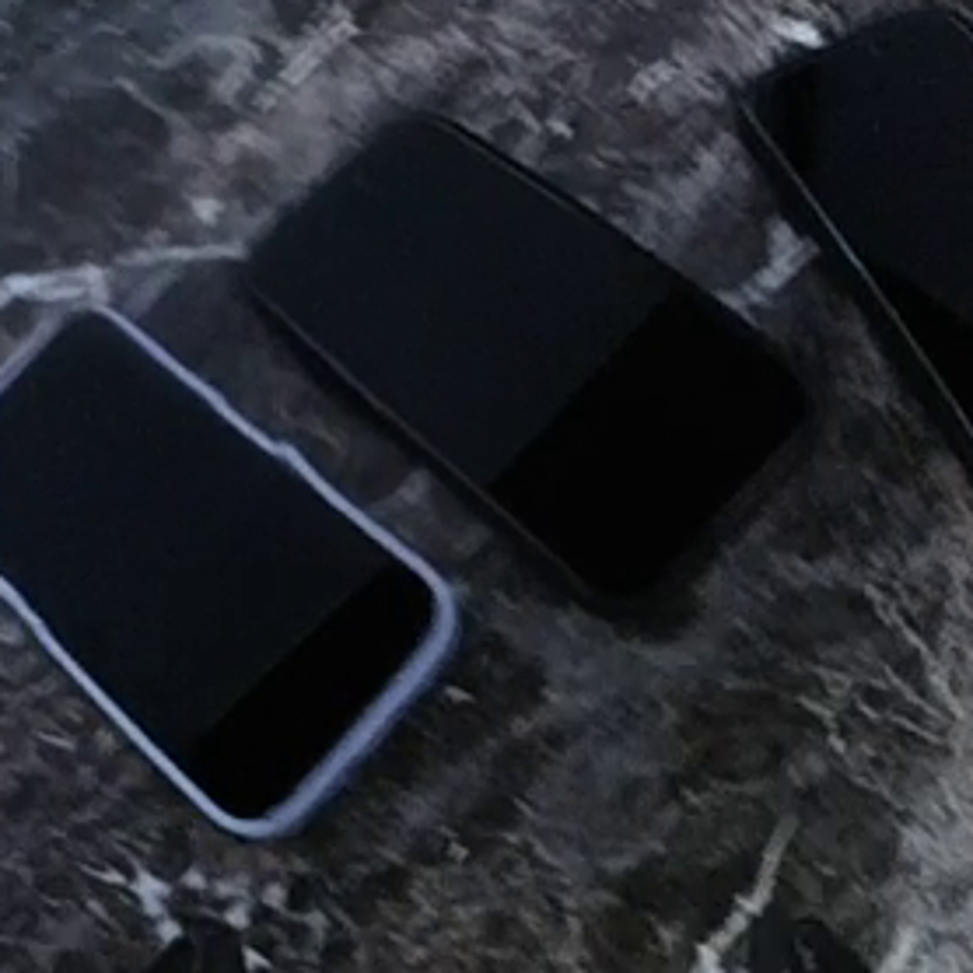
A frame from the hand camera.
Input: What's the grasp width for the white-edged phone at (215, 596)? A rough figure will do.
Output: 78 millimeters
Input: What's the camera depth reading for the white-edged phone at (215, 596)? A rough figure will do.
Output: 274 millimeters
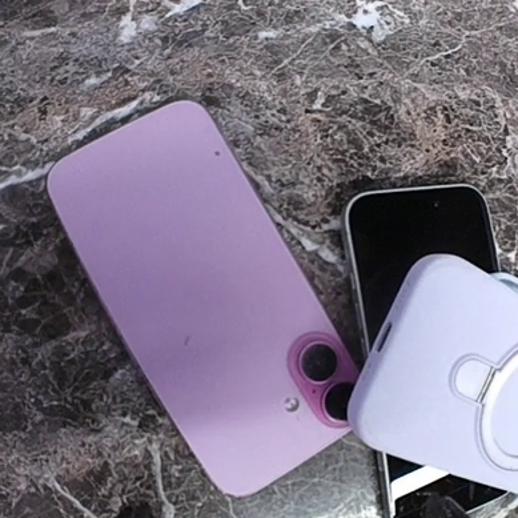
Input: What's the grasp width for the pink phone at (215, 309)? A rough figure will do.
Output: 68 millimeters
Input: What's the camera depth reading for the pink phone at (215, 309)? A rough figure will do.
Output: 163 millimeters
